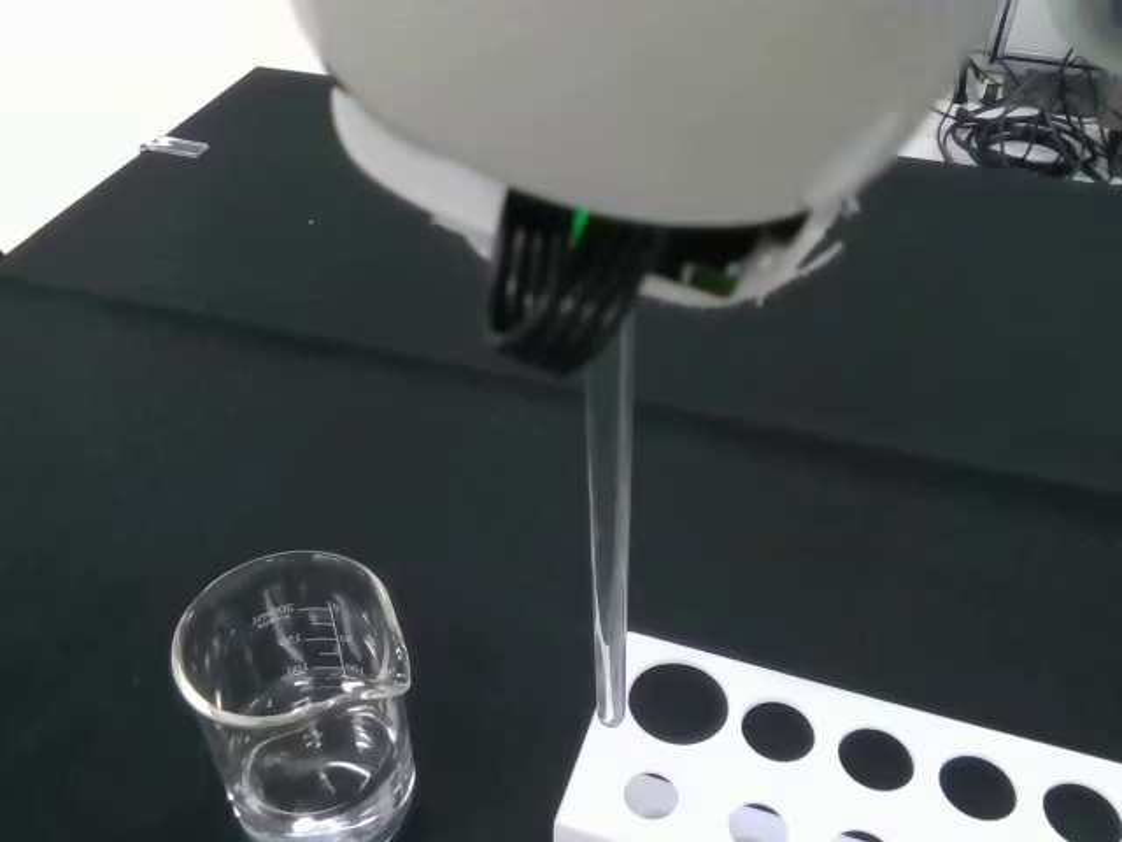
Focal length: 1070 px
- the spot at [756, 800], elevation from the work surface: 8.3 centimetres
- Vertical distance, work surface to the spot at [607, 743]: 8.5 centimetres
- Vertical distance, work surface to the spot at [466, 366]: 0.0 centimetres
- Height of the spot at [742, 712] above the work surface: 8.3 centimetres
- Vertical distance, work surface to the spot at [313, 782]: 5.3 centimetres
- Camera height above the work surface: 36.7 centimetres
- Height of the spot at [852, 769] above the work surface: 7.3 centimetres
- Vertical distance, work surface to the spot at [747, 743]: 7.8 centimetres
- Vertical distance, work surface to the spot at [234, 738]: 8.3 centimetres
